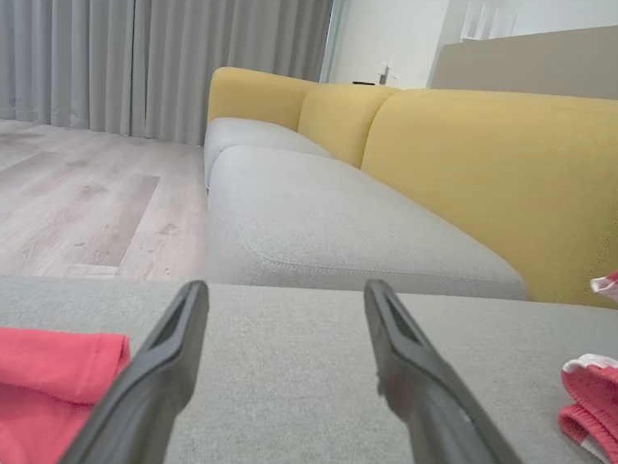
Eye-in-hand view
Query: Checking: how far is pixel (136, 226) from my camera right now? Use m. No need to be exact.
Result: 1.48 m
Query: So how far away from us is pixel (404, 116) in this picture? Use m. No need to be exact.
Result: 1.43 m
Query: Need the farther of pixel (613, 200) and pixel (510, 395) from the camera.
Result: pixel (613, 200)
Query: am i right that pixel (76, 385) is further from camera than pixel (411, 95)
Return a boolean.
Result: false
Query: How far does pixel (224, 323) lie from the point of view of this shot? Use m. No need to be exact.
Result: 0.33 m
